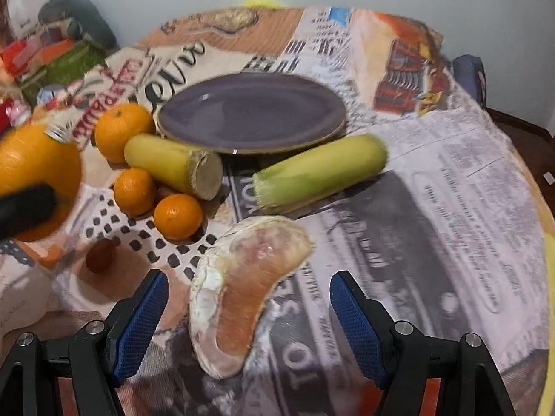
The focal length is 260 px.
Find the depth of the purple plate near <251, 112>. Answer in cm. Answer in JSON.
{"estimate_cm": 26.6}
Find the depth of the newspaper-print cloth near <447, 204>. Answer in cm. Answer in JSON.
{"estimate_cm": 16.6}
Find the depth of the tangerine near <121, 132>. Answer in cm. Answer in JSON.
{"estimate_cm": 22.4}
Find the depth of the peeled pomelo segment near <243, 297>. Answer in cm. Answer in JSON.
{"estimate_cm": 13.8}
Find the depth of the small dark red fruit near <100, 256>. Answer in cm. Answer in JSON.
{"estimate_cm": 16.7}
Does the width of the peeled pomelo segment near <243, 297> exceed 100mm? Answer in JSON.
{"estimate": false}
